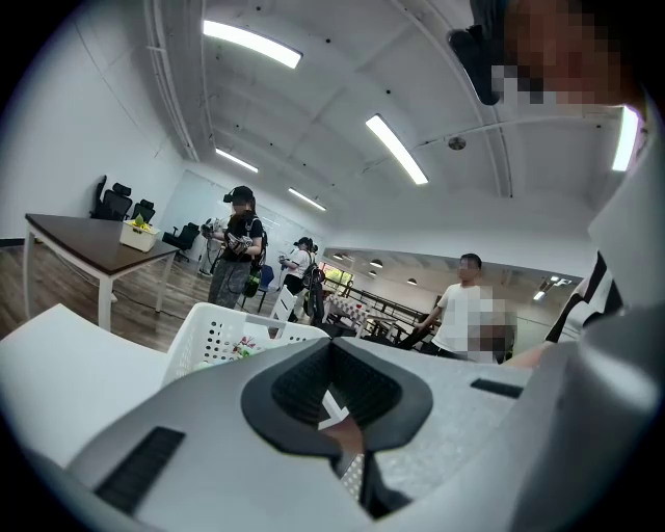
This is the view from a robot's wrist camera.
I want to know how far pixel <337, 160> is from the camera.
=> roughly 11.1 feet
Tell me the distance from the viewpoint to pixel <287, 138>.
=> roughly 10.2 feet
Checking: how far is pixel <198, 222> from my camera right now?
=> roughly 12.0 feet
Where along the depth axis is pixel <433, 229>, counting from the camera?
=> roughly 9.2 feet
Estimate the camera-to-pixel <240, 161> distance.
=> roughly 10.2 feet
